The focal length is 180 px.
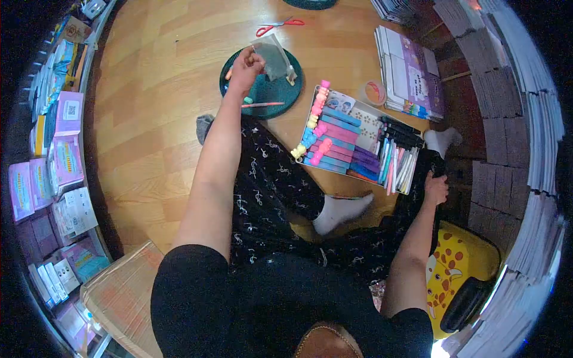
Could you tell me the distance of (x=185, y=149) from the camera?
0.530 m

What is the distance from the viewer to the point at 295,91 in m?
0.505

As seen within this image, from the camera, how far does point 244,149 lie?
1.242 ft

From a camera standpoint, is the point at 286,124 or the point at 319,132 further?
the point at 286,124

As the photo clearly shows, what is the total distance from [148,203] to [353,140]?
2.447 feet

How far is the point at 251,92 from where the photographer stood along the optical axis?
0.492 meters

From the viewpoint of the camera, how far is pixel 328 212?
51.6 cm

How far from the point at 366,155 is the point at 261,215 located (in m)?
0.346

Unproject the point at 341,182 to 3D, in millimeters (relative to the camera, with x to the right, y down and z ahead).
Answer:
(169, 2, 576)

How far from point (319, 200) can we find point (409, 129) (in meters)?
0.379

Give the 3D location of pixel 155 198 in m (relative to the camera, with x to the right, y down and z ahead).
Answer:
(-0.479, 0.059, 0.529)

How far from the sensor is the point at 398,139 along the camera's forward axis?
495 mm

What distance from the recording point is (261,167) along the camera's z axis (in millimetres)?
405

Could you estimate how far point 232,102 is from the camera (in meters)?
0.334

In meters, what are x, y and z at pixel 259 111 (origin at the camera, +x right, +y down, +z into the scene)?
(-0.088, -0.206, 0.507)

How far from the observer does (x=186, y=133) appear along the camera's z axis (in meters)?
0.531

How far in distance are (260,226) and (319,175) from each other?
24.6cm

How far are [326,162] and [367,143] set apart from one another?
192 mm

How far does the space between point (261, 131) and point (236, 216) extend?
0.672ft
